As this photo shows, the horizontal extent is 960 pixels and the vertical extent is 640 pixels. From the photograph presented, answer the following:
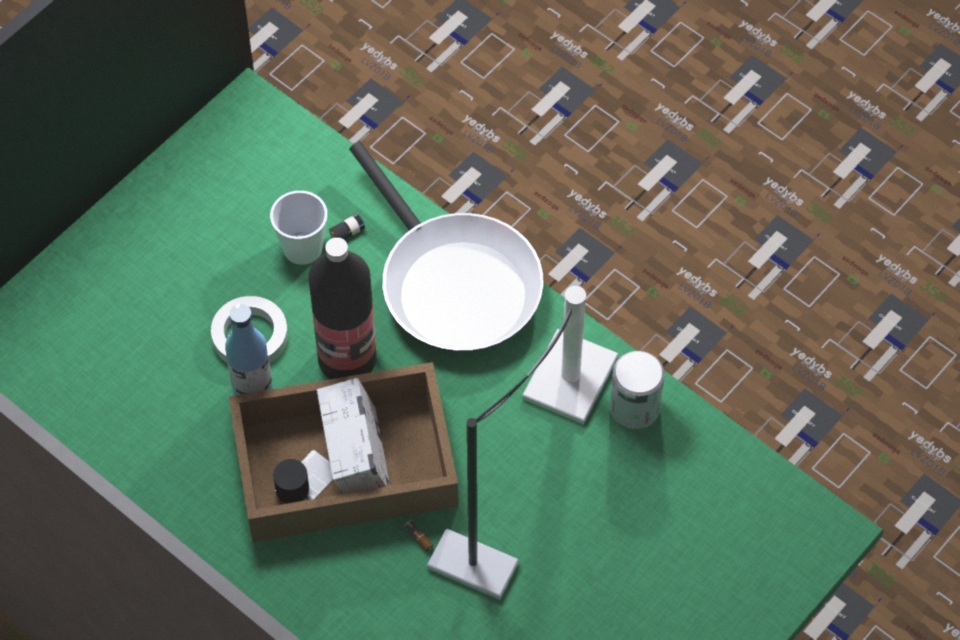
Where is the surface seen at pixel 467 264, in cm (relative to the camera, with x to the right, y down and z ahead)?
(-1.9, -8.5, 382.4)

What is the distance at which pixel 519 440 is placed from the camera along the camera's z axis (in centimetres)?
367.5

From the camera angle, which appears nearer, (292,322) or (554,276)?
(292,322)

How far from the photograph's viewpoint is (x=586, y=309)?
458.1 centimetres

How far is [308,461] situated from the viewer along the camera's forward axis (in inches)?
143.87

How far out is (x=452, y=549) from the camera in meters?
3.57

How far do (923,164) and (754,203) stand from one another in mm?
336

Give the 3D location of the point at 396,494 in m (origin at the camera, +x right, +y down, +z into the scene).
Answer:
(-0.118, 0.247, 3.551)

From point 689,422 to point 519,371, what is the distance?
26.4 centimetres

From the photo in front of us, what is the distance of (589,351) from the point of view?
147.00 inches

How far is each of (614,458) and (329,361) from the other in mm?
441

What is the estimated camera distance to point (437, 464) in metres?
3.65

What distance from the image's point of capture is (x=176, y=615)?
3449mm

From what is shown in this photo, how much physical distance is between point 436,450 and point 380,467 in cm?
11.8

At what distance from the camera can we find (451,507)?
3.62 metres
